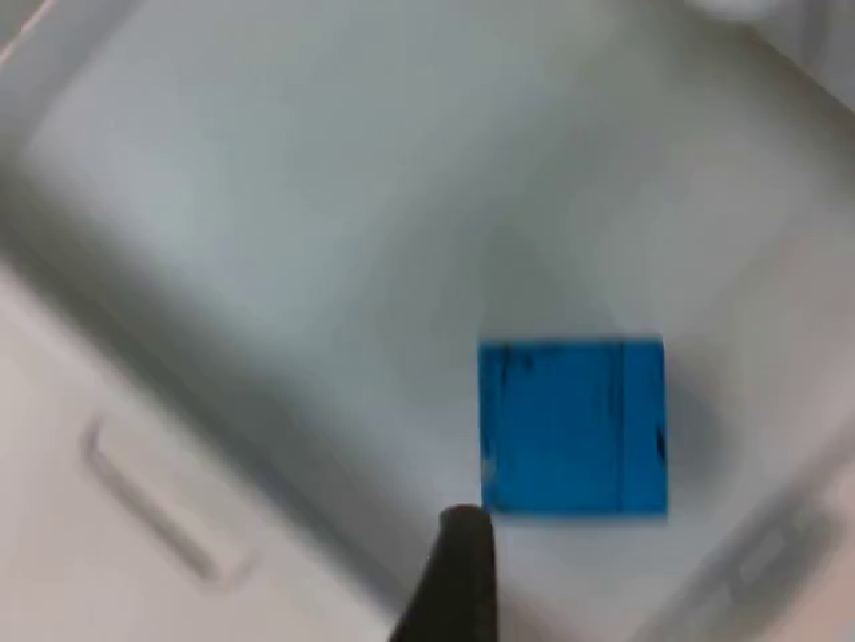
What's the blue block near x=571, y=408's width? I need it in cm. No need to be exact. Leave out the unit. 5
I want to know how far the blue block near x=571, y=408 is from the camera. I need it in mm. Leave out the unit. 215
